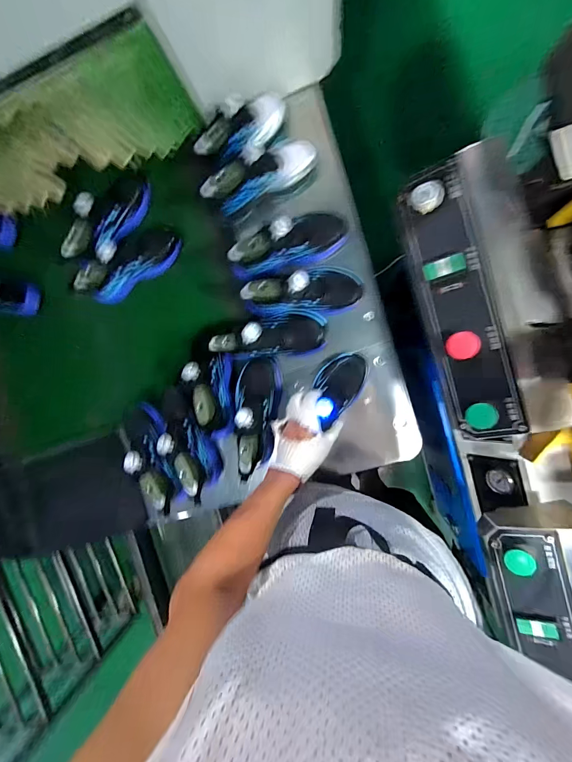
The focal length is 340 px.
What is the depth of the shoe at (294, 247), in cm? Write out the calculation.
Edges: (228, 260), (346, 221)
Real span parallel to the image plane ≈ 23.2 cm
Apparent span = √((346 - 228)² + (260 - 221)²) = 124 px
Depth = focal length · real span / apparent span = 340 · 23.2 / 124 = 63.6 cm
